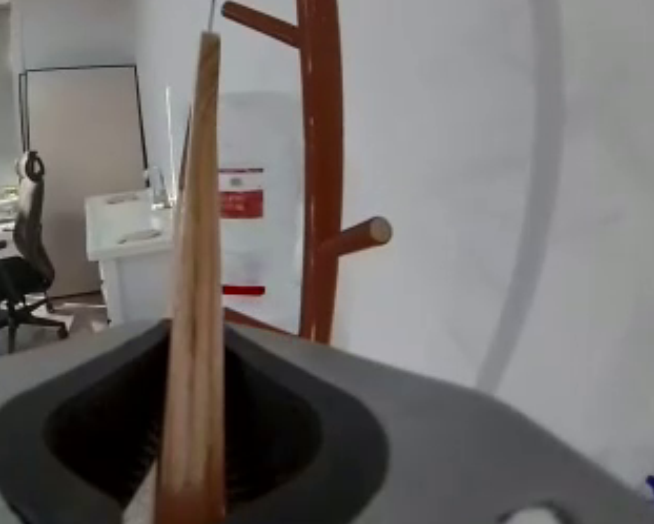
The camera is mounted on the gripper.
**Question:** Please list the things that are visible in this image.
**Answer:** The image shows a wooden bar, a reddish-brown wooden stand with pegs, a grey and black device surface, an office chair, a white desk or cabinet, red and white markings, and a pale wall.

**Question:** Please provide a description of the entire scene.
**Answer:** In the foreground, a light wooden bar rises in front of a grey surface with a dark recess. Behind it, a reddish-brown wooden stand with protruding pegs stands near a pale wall that carries a curved shadow. On the left, a dark office chair and a white desk or cabinet are visible farther back in the room.

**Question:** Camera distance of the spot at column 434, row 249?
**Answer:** about 21.1 inches

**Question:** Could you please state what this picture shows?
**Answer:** The picture shows an indoor room seen from over a grey and black surface, with an upright wooden bar in front, a reddish-brown pegged stand near a pale wall, and office furniture in the background.

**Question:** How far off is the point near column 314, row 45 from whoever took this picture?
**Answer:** about 8.2 inches

